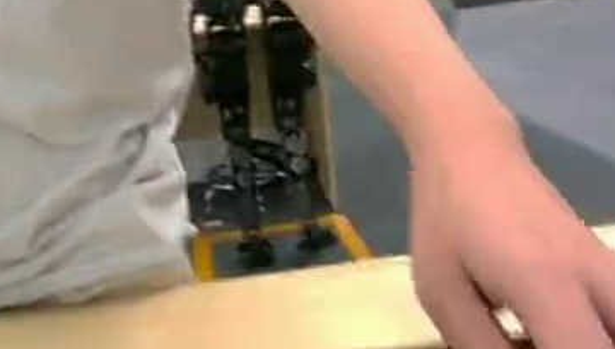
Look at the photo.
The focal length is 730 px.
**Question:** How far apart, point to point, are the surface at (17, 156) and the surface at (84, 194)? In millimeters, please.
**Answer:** around 63 millimeters

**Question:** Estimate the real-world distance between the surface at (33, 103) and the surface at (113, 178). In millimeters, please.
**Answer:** around 93 millimeters

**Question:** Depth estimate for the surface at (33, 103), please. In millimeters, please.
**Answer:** around 548 millimeters

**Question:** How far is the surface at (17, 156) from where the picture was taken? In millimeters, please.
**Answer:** around 569 millimeters

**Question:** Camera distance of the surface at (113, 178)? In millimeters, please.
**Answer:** around 598 millimeters

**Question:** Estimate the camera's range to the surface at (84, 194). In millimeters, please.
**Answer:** around 592 millimeters

